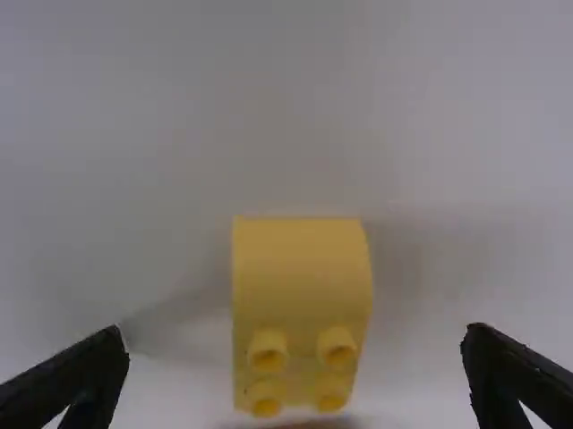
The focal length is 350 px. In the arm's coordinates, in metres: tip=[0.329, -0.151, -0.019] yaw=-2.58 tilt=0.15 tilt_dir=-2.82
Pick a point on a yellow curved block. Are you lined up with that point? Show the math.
Yellow curved block: pixel (303, 305)
Going straight down, the gripper lands at: (295, 344)
Offset right in the picture ≈ 0.000 m
Offset up in the picture ≈ 0.022 m
Picture right, in the arm's axes = (cos(yaw), sin(yaw)) = (cos(-2.58), sin(-2.58)) = (-0.846, -0.533)
Picture up, in the arm's axes = (-sin(yaw), cos(yaw)) = (0.533, -0.846)
Move = offset right · picture right + offset up · picture up = 0.000 · (-0.846, -0.533) + 0.022 · (0.533, -0.846) = (0.012, -0.019) m
New position = tip + move = (0.329, -0.151) + (0.012, -0.019) = (0.341, -0.170) m
Distance to move = √(0.012² + (-0.019)²) = 0.022 m
Lined up (within 0.02 m)? 0.022 ≥ 0.02, so no
